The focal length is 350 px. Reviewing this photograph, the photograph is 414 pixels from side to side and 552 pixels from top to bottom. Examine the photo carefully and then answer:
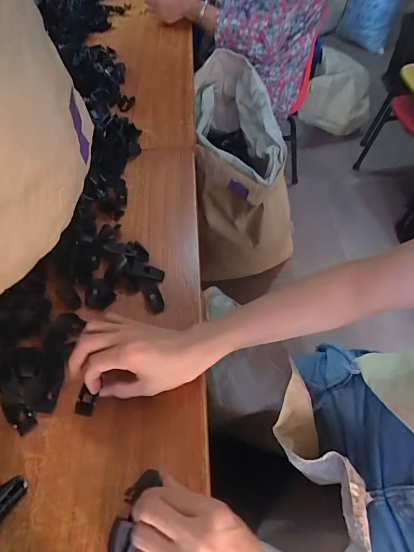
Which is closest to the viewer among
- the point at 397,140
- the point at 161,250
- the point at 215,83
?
the point at 161,250

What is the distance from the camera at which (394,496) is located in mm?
370

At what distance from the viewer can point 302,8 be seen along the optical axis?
3.253ft

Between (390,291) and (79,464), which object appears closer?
(79,464)

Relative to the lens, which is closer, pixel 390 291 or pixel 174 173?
pixel 390 291

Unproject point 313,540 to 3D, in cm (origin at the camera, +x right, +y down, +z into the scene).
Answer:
(13.5, 33.2, 44.0)

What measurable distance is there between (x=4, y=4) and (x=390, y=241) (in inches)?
53.02

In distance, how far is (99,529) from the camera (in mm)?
300

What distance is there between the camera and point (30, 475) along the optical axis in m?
0.326

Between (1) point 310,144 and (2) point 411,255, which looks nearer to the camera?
(2) point 411,255

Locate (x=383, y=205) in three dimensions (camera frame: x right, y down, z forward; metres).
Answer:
(0.701, -0.278, 1.389)

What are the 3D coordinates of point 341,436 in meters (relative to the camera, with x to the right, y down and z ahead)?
(0.173, 0.207, 0.449)

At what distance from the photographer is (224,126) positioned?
96.4 centimetres

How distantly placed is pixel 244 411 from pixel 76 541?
0.262 metres

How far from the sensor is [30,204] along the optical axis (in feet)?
1.279

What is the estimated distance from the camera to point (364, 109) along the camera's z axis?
5.365ft

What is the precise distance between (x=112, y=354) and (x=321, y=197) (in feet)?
4.459

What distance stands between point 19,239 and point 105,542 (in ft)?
1.014

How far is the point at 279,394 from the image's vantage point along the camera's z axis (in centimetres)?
46.8

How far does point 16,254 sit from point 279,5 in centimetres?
96.3

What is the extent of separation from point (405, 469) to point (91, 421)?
1.075 feet

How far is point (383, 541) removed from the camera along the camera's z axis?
1.207 ft

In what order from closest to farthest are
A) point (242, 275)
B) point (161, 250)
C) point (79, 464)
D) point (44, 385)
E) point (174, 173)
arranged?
1. point (79, 464)
2. point (44, 385)
3. point (161, 250)
4. point (174, 173)
5. point (242, 275)
